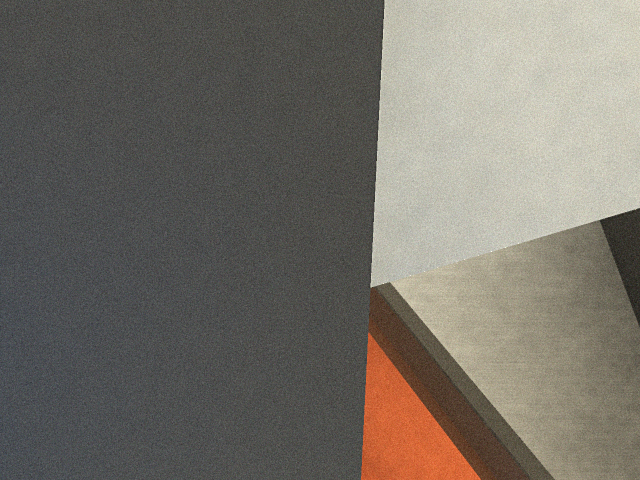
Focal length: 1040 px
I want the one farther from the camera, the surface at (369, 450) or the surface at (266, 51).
The surface at (369, 450)

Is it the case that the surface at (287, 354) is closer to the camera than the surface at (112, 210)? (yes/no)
No

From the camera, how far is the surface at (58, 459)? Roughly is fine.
319 millimeters

